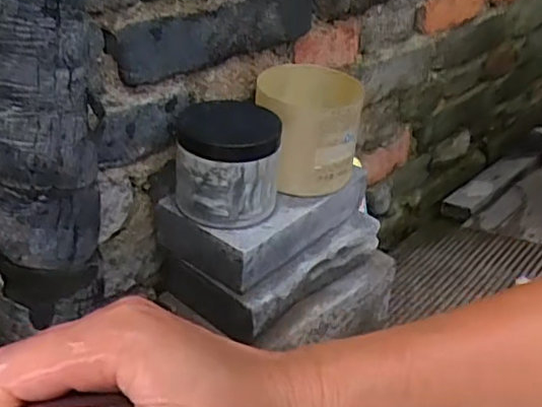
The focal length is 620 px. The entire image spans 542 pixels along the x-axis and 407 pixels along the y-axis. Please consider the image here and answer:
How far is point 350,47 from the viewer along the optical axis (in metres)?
0.711

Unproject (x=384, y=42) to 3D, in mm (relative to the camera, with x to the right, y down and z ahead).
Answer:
(140, -199, 750)

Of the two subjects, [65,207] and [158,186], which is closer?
[65,207]

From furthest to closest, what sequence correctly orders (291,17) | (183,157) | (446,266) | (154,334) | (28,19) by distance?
(446,266)
(291,17)
(183,157)
(28,19)
(154,334)

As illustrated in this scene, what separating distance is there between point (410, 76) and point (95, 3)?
486 mm

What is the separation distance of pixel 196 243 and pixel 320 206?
0.407ft

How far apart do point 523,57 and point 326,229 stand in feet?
2.247

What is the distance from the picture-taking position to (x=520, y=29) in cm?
104.2

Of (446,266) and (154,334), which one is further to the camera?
(446,266)

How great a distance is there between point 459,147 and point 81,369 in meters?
0.910

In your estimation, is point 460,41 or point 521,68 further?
point 521,68

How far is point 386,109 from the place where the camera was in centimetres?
81.8

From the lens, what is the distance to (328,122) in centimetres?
54.8

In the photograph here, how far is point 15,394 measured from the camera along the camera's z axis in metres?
0.198

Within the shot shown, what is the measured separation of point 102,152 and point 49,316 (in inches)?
5.68

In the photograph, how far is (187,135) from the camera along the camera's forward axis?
1.650ft

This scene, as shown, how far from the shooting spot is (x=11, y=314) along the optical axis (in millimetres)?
432

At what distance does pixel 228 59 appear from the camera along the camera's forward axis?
58.2 centimetres

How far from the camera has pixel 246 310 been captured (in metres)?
0.532

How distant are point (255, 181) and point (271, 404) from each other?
31.7cm

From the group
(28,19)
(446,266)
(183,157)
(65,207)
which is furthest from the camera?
(446,266)

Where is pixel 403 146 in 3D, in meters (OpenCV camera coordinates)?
(0.194, -0.083, 0.894)

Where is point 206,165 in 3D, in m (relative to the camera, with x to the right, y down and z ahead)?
(-0.053, -0.031, 0.504)
